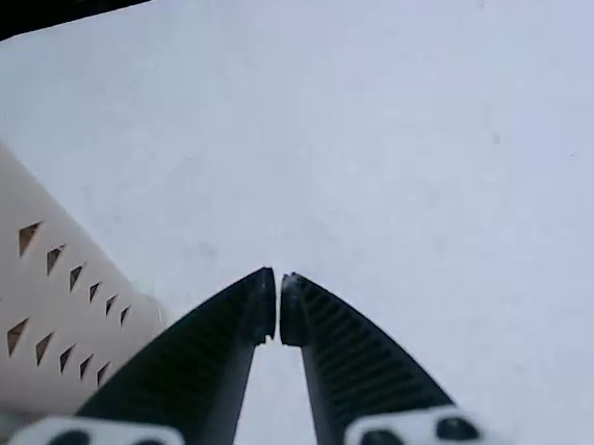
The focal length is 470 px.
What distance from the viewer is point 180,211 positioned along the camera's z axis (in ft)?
0.975

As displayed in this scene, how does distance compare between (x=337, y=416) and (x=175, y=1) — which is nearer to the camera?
(x=337, y=416)

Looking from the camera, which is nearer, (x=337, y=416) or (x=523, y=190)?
(x=337, y=416)

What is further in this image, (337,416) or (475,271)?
(475,271)

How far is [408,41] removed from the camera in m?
0.351

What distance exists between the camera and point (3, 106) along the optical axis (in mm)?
350

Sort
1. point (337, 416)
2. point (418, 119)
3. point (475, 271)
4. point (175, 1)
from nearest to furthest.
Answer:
point (337, 416), point (475, 271), point (418, 119), point (175, 1)

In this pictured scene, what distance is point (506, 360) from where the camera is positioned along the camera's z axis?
242 millimetres

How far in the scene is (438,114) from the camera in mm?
318

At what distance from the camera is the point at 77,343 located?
17.9 centimetres

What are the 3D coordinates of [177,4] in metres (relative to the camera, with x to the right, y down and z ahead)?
(-0.098, -0.178, 0.386)

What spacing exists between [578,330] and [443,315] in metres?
0.068

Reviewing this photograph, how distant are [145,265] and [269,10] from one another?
8.91 inches

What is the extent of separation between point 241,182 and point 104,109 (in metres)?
0.123

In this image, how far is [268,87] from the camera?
1.115 ft

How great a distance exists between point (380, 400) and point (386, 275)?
7.24 inches

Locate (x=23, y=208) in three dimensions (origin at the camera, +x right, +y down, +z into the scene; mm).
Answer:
(-80, -4, 139)

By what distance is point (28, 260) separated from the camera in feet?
0.476

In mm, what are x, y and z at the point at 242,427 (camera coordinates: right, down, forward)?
(-27, 102, 237)

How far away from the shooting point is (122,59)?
363 mm

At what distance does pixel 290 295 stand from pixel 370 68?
25.5 centimetres

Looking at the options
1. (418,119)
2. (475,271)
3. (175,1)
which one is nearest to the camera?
(475,271)

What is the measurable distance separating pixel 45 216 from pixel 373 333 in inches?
4.29
